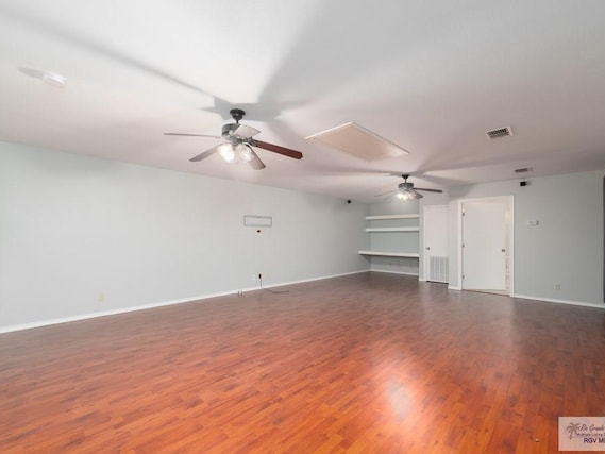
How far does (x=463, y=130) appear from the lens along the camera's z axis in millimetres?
3186

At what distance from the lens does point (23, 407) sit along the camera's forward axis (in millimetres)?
2067

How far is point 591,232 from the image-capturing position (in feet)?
17.3

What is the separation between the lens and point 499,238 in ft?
21.3

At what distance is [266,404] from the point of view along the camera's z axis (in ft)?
7.05

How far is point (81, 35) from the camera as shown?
1.70 meters

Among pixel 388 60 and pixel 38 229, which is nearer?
pixel 388 60

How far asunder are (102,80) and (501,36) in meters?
2.81

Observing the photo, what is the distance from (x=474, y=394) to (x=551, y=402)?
53 centimetres

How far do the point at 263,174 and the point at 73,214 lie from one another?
3.16 meters

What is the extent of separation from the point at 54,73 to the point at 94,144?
6.22 feet

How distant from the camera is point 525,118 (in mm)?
2864

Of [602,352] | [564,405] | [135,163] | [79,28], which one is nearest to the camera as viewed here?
[79,28]

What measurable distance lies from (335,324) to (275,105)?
3.03 meters

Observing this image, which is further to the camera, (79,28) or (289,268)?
(289,268)

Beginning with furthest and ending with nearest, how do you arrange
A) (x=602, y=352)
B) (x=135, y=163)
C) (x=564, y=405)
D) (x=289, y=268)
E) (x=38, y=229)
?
(x=289, y=268)
(x=135, y=163)
(x=38, y=229)
(x=602, y=352)
(x=564, y=405)

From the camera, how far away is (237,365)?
2.80 metres

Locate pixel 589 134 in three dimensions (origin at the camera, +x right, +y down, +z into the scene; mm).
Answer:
(3347, -1079, 3350)

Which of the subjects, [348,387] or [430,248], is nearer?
[348,387]

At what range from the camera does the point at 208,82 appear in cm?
223

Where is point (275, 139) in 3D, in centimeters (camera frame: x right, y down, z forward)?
(-34, -110, 356)

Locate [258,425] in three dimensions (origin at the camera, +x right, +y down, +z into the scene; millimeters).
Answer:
(-299, 1354, 1909)

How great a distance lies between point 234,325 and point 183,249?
7.10 ft
